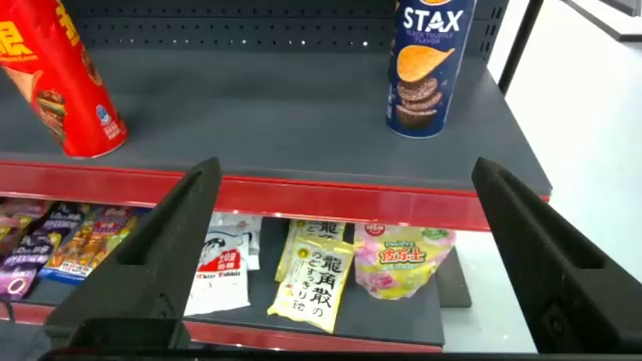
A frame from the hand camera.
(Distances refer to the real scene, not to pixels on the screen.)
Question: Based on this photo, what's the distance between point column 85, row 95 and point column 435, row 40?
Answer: 0.325 meters

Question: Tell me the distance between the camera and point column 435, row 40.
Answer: 0.296 meters

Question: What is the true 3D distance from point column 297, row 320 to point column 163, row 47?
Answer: 0.542 meters

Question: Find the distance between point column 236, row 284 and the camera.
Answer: 0.678 meters

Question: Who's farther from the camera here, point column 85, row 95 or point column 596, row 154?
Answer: point column 596, row 154

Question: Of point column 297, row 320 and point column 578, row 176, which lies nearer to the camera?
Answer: point column 297, row 320

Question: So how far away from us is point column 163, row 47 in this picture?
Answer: 0.566 meters

